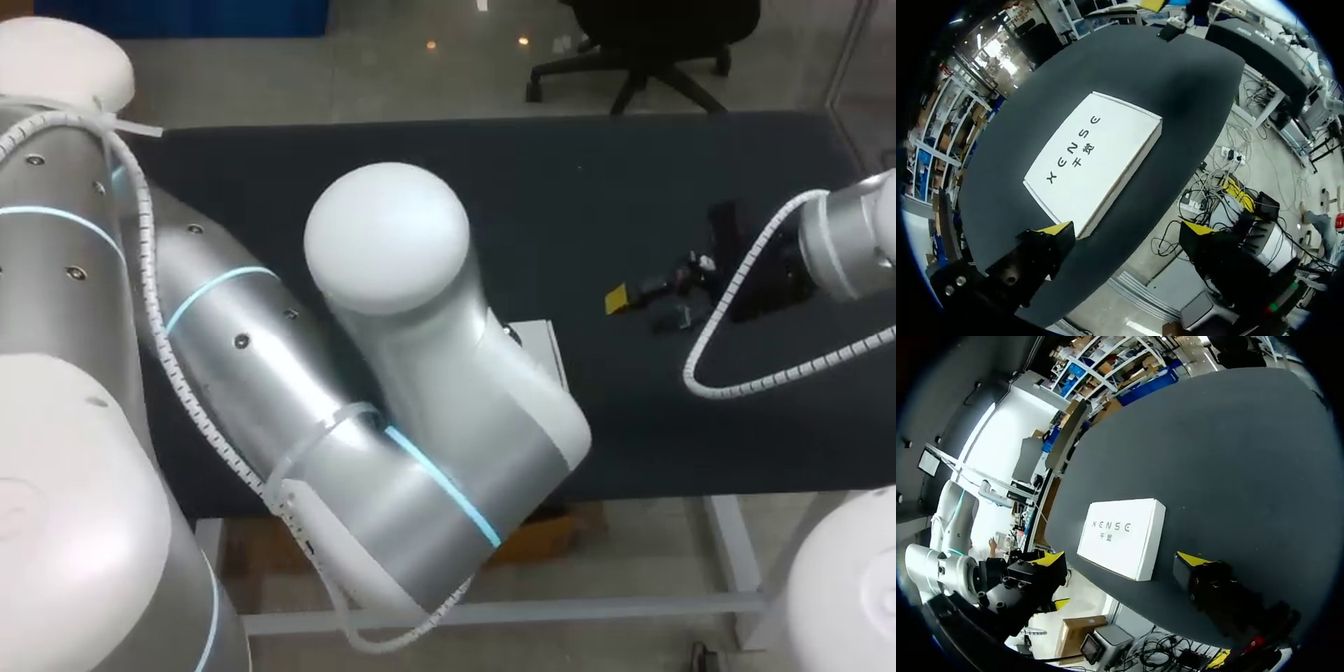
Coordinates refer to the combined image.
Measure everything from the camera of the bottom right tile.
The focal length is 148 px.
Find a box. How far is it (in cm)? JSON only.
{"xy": [1123, 536], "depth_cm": 25.6}
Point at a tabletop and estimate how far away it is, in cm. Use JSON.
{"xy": [1232, 441], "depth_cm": 20.4}
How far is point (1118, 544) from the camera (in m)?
0.256
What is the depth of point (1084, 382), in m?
2.284
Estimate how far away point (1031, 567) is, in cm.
7.8
